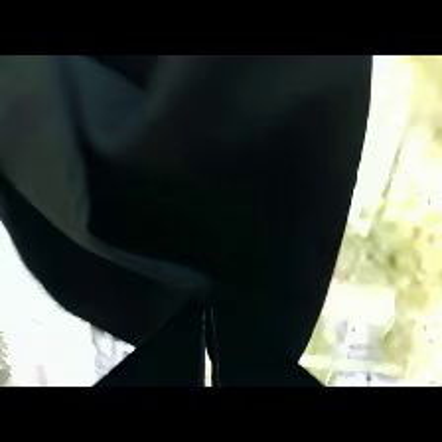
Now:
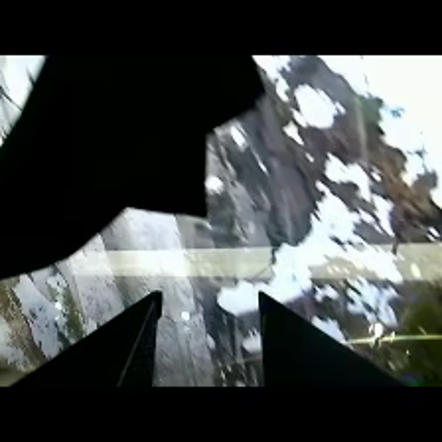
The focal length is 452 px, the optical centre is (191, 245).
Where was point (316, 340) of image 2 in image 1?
on the gripper
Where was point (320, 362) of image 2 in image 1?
on the gripper
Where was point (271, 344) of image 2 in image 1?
on the gripper
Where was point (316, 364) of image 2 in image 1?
on the gripper
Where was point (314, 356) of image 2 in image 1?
on the gripper
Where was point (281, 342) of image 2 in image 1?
on the gripper
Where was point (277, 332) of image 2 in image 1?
on the gripper
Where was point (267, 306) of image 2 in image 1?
on the gripper
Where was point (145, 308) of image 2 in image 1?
on the gripper
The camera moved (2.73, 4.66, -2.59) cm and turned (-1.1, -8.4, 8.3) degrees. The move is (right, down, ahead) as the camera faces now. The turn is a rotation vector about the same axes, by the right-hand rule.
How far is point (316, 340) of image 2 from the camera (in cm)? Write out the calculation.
Match in image 1: it moves with the camera, so can't triangulate
Depth ≈ 14.8 cm
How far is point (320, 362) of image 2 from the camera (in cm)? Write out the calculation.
Match in image 1: it moves with the camera, so can't triangulate
Depth ≈ 13.3 cm
